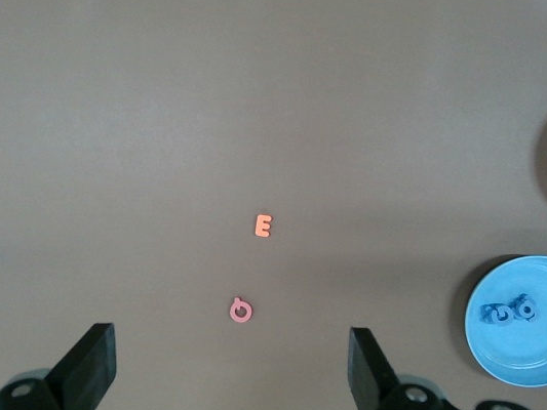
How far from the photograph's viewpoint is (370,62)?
583mm

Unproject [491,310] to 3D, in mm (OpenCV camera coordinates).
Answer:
(325, 157, 608)

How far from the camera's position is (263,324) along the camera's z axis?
2.007 feet

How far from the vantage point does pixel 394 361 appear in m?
0.623

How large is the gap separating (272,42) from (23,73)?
0.373 metres

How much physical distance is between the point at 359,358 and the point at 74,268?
1.867 ft

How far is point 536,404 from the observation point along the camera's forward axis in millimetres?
636

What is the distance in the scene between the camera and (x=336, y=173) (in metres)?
0.595

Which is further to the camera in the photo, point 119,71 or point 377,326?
point 377,326

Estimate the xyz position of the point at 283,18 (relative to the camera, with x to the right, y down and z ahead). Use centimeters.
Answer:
(1.5, -27.2, 57.3)

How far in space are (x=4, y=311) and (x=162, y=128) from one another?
375 mm

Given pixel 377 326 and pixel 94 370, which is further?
pixel 377 326

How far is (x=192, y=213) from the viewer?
594 millimetres

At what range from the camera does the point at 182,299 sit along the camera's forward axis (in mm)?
605

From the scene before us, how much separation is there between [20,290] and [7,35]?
0.385 meters

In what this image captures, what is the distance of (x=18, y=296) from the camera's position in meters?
0.596

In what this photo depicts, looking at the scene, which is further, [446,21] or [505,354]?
[505,354]
